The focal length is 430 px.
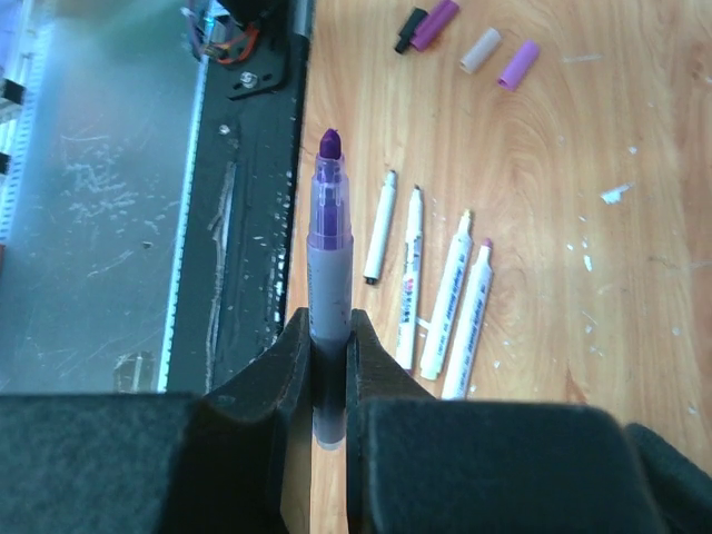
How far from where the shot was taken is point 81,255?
0.488 metres

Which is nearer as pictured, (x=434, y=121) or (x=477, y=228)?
(x=477, y=228)

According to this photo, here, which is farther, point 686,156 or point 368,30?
point 368,30

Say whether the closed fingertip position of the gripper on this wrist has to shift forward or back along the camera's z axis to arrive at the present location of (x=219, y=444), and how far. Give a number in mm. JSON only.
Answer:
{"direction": "back", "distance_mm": 109}

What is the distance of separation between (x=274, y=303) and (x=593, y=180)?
0.241 metres

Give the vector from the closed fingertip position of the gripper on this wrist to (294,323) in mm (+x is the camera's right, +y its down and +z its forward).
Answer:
(-11, -2, -22)

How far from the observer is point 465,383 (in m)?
0.263

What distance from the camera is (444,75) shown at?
1.039ft

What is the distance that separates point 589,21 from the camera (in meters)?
0.275

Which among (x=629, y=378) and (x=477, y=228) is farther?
(x=477, y=228)

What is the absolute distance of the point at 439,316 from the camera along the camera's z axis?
0.901 ft

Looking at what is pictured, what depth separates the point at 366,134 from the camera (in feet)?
1.112

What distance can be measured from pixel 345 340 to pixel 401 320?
17.8 cm

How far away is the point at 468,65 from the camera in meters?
0.300

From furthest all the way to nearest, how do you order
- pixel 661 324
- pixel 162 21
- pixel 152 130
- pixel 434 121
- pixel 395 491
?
pixel 162 21 → pixel 152 130 → pixel 434 121 → pixel 661 324 → pixel 395 491

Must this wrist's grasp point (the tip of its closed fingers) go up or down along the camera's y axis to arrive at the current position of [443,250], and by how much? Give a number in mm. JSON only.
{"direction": "up", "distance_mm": 28}

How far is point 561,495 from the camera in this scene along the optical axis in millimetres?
29

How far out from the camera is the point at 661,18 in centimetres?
25.5

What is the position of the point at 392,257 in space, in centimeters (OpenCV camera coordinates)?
(2.8, -0.5, 30.8)

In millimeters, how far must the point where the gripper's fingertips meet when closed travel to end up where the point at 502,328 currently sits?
152

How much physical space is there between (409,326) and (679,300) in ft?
0.485

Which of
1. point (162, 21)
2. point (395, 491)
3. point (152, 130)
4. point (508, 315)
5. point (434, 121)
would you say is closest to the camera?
point (395, 491)

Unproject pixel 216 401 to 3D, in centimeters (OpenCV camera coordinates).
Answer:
(-2.3, 2.3, 7.1)

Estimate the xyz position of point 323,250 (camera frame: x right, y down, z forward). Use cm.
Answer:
(-0.7, -0.3, 9.9)

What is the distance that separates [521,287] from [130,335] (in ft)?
1.187

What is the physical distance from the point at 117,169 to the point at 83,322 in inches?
6.81

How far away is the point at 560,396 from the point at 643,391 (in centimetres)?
4.1
